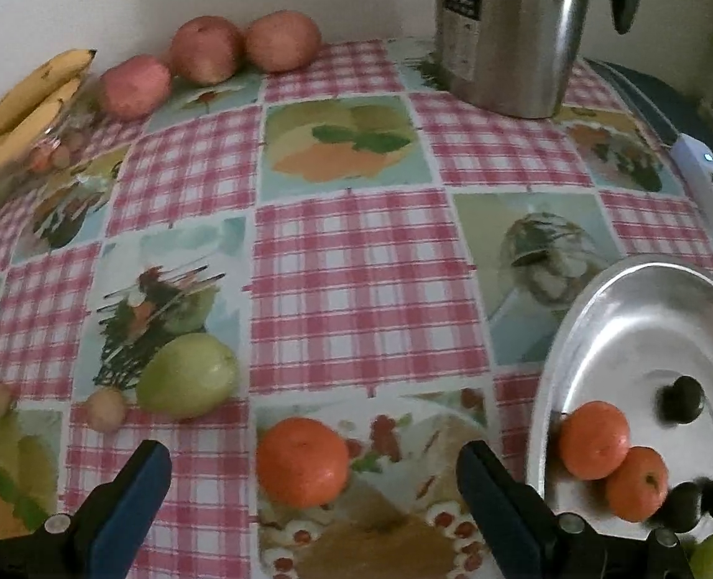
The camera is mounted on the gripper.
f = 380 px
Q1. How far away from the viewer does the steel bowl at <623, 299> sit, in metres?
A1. Its depth is about 0.174 metres.

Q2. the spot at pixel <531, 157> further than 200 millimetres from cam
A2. yes

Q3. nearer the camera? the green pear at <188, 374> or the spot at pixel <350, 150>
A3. That would be the green pear at <188, 374>.

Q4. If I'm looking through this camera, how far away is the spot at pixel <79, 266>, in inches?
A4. It's 8.9 inches away.

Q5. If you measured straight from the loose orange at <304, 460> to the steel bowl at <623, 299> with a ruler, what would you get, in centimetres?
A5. Straight line: 18.5 centimetres.

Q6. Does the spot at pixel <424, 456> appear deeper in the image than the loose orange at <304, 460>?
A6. yes

